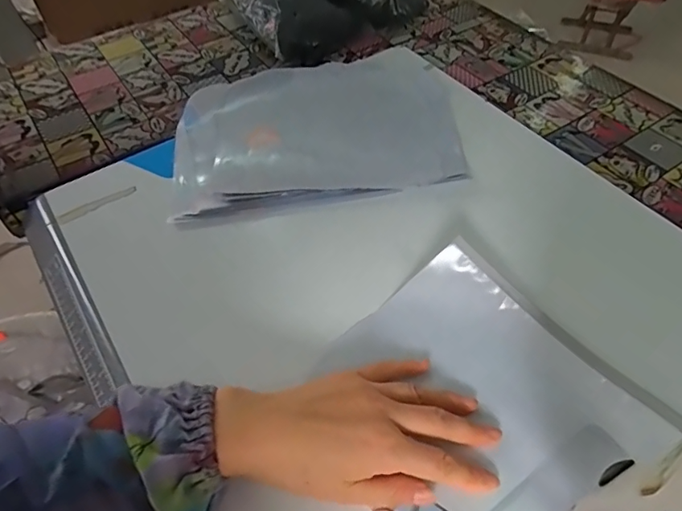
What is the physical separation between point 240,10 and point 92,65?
0.224 meters

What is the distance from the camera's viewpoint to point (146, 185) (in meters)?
0.523

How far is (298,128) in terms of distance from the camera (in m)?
0.541

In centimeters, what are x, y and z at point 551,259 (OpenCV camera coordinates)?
(19.0, 0.4, 43.7)

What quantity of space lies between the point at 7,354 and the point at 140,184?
0.472 metres

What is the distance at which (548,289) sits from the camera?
418 mm

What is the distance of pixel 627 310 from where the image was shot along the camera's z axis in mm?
405

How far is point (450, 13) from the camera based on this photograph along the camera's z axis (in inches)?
29.71

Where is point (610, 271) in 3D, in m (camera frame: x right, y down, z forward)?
(0.238, 0.015, 0.428)

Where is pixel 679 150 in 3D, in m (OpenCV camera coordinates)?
(0.386, -0.119, 0.551)

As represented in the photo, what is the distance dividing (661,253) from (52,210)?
597mm

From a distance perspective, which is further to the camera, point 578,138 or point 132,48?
point 132,48

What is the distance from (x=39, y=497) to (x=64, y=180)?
0.358 metres

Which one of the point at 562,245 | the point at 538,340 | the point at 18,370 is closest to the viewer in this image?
the point at 538,340

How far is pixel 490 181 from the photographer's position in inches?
19.45

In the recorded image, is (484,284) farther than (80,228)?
No

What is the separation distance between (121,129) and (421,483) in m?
0.511

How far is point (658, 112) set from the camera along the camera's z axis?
598 millimetres

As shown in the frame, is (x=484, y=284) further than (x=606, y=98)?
No

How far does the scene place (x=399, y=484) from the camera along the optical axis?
323mm

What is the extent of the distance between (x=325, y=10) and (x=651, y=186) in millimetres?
462

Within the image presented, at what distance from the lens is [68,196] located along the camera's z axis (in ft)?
1.711

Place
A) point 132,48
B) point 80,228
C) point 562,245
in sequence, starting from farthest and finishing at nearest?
point 132,48 > point 80,228 > point 562,245
